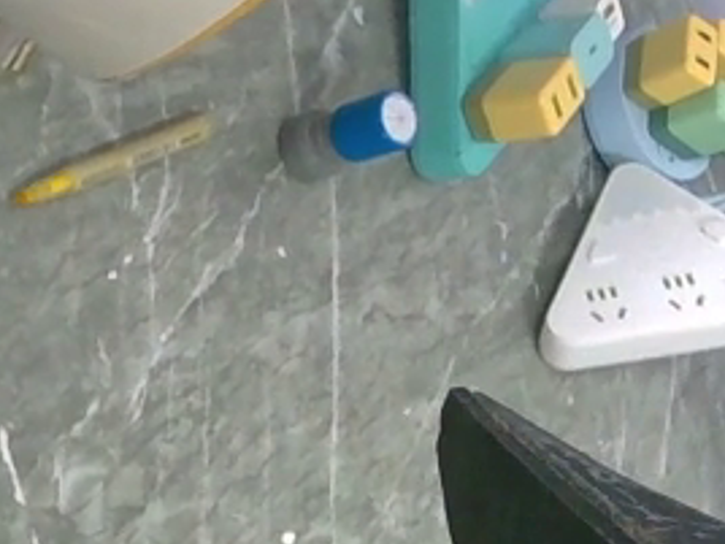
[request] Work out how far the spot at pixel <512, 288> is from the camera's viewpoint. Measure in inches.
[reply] ~24.1 in
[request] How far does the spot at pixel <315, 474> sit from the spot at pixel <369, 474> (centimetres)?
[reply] ~3.5 cm
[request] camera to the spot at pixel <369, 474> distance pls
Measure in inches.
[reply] ~20.4 in
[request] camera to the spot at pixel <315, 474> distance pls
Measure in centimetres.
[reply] ~49.2 cm
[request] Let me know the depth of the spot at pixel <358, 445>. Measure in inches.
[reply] ~20.2 in
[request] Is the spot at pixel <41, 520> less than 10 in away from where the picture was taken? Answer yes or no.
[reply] no
